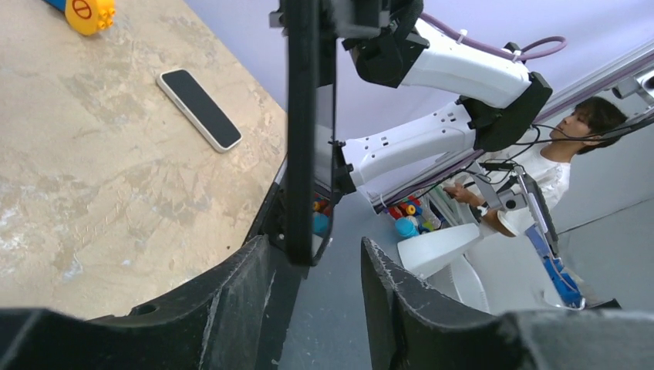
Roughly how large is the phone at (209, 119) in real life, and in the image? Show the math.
Physical size ≈ 15.3 cm
Edges: (167, 71), (233, 147)
Apparent size = √((233 - 167)² + (147 - 71)²) = 101 px
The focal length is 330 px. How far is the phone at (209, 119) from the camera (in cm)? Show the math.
Depth = focal length · physical size / apparent size = 330 · 15.3 / 101 = 50.0 cm
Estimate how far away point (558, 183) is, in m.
1.463
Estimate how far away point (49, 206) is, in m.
0.313
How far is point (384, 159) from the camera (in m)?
0.511
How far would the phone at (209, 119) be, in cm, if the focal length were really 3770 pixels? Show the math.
Depth = focal length · physical size / apparent size = 3770 · 15.3 / 101 = 571.1 cm
